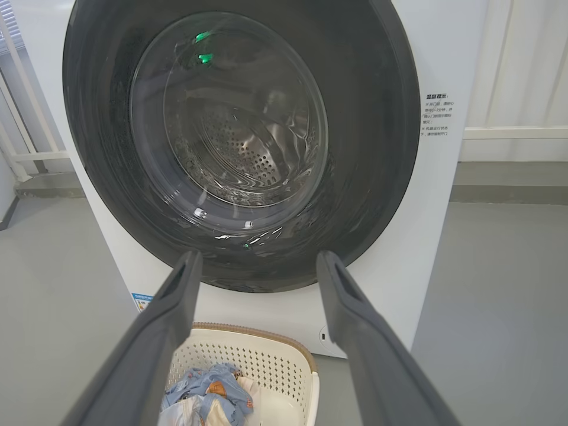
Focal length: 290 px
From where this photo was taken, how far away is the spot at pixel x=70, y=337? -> Approximately 62.9 centimeters.
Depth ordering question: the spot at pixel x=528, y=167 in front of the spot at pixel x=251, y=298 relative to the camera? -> No.
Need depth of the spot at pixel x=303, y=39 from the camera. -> Approximately 29.5 centimeters.
